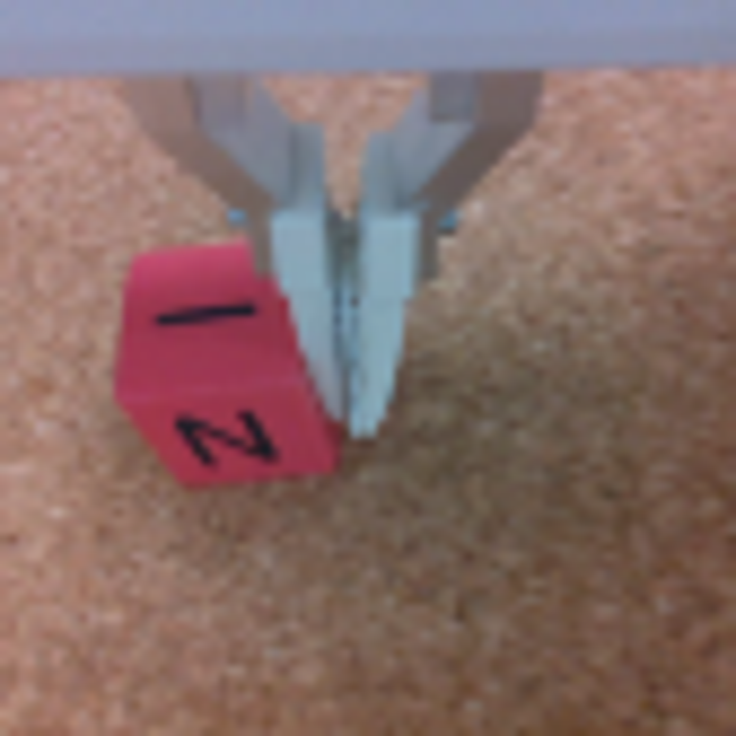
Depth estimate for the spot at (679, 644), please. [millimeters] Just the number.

168

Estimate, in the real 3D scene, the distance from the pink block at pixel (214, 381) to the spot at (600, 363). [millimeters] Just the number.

94

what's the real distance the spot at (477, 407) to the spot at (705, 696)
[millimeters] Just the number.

70

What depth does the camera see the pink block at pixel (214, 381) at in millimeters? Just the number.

230

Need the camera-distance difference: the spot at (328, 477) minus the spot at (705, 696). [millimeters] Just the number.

29

